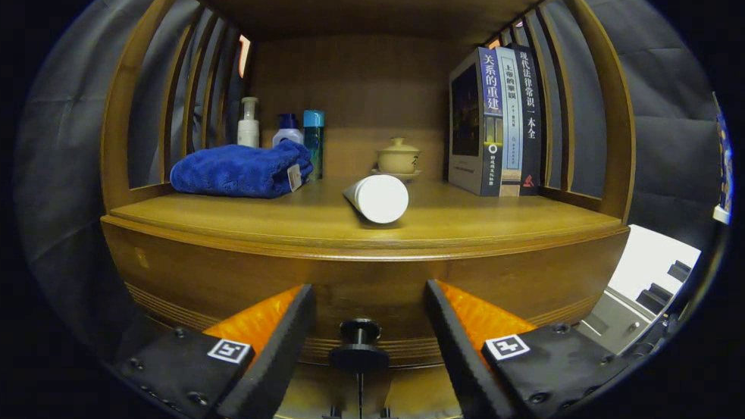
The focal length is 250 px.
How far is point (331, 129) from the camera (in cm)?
56.2
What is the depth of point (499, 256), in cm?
15.7
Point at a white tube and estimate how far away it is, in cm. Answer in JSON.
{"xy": [378, 198], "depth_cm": 19.5}
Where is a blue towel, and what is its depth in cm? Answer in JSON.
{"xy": [239, 170], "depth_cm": 29.3}
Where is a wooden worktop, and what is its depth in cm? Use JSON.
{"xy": [486, 222], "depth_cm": 20.7}
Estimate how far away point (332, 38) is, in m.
0.51
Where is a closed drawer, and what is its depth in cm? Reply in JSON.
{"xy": [364, 286], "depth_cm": 15.6}
